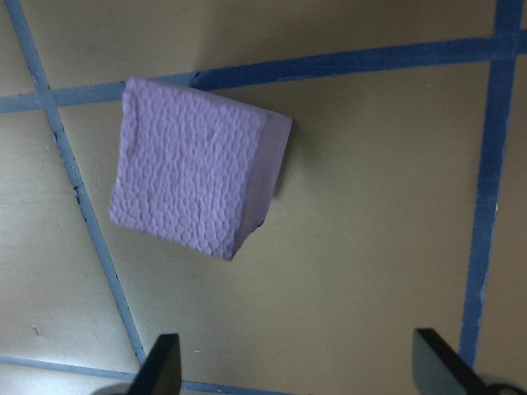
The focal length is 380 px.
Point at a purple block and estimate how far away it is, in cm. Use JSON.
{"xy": [202, 152], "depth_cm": 15.4}
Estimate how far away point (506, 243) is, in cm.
19.5
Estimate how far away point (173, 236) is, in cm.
16.8
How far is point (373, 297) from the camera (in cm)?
23.0
